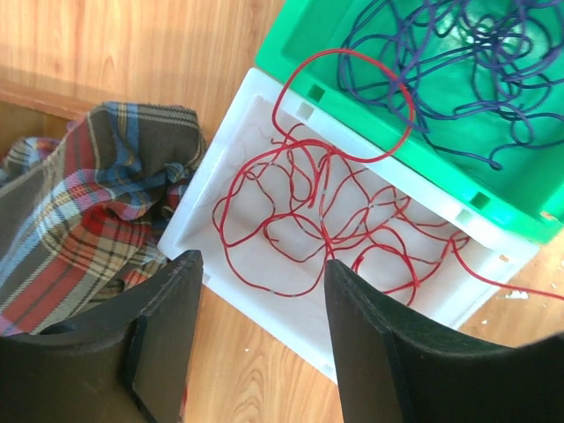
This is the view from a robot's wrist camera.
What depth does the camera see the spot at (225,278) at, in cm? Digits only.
22.3
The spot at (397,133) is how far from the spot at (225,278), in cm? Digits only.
12.4
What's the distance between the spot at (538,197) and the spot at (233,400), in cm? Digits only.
28.9
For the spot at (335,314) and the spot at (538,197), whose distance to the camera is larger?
spot at (538,197)
